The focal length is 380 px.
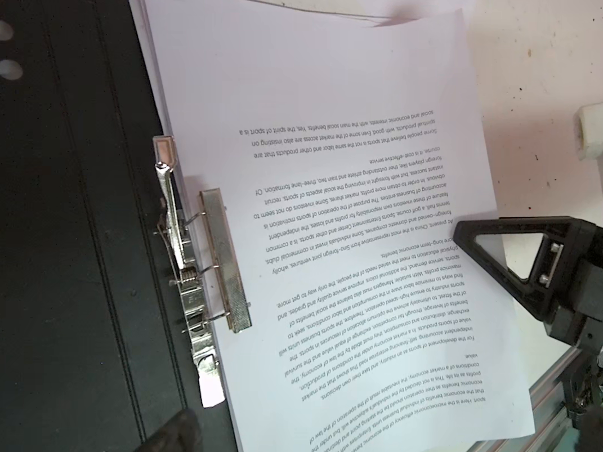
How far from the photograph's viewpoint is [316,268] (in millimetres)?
249

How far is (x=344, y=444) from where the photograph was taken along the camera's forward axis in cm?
25.6

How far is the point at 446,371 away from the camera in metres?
0.30

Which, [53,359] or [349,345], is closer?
[53,359]

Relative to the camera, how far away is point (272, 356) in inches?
9.29

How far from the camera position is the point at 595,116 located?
0.21 meters

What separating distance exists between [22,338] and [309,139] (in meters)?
0.16

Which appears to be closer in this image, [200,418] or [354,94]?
[200,418]

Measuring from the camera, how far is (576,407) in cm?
37.1

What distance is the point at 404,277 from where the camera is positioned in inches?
10.98

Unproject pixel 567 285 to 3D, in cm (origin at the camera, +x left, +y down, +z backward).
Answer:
(-16.8, 3.6, -21.0)

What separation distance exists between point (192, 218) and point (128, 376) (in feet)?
0.25

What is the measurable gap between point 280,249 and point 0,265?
12.1 centimetres

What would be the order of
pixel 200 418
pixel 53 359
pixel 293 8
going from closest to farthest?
pixel 53 359 → pixel 200 418 → pixel 293 8

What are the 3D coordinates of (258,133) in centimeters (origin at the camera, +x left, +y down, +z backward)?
(2.2, -5.1, -23.5)

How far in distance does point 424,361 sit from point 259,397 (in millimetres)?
132

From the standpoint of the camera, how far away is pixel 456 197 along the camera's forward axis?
11.88 inches

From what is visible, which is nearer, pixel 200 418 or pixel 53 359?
pixel 53 359

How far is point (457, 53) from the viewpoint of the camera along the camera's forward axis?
1.013 ft

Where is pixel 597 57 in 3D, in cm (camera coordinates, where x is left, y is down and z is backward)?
(-39.4, -21.2, -42.9)

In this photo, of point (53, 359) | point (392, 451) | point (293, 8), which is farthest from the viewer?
point (392, 451)

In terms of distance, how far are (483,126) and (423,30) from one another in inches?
3.92

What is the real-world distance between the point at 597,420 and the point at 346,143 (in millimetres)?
211
